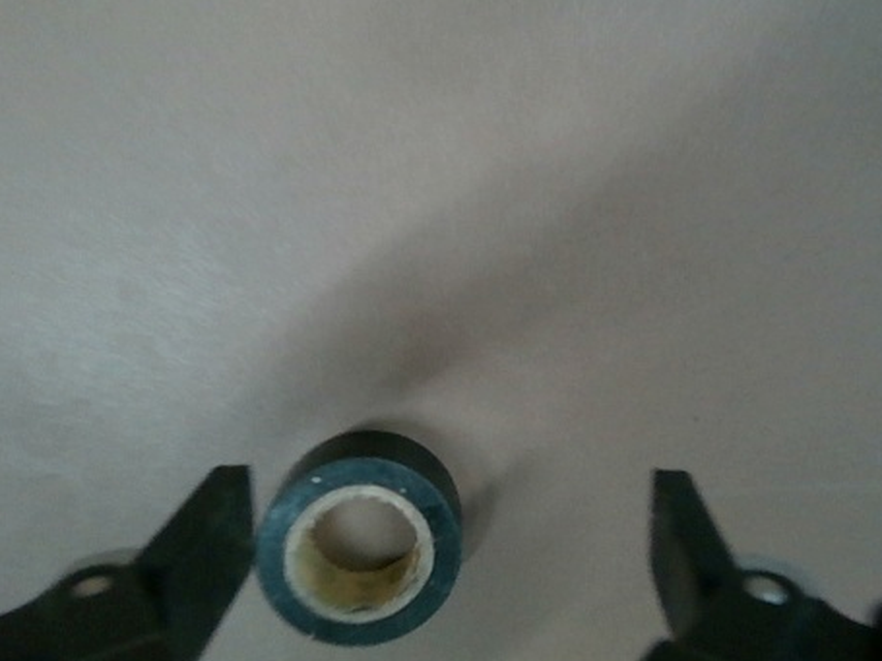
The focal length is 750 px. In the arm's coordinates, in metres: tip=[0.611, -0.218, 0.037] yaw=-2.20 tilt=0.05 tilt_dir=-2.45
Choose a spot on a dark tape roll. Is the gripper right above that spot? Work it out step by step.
Dark tape roll: pixel (340, 605)
Where the gripper would land: (453, 463)
Offset right in the image ≈ -0.029 m
Offset up in the image ≈ -0.033 m
Image right, in the arm's axes = (cos(yaw), sin(yaw)) = (cos(-2.20), sin(-2.20)) = (-0.589, -0.808)
Image up, in the arm's axes = (-sin(yaw), cos(yaw)) = (0.808, -0.589)
Move = offset right * image right + offset up * image up = -0.029 * (-0.589, -0.808) + (-0.033) * (0.808, -0.589) = (-0.010, 0.043) m
Target = tip + move = (0.611, -0.218) + (-0.010, 0.043) = (0.601, -0.175) m
Length of the move = sqrt((-0.010)^2 + 0.043^2) = 0.044 m
Lined up (within 0.02 m)? 0.044 >= 0.02, so no
